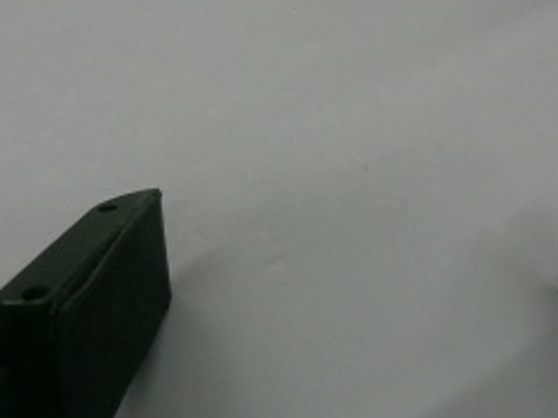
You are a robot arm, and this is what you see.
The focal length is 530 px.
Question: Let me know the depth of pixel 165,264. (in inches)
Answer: 4.0 inches

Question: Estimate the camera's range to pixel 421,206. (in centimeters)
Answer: 11.7 centimeters

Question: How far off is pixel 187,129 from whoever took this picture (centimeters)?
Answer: 13.4 centimeters

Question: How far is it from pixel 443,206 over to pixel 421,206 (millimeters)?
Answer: 5 millimeters

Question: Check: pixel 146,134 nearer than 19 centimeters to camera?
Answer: yes

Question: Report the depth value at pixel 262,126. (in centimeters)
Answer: 13.3 centimeters

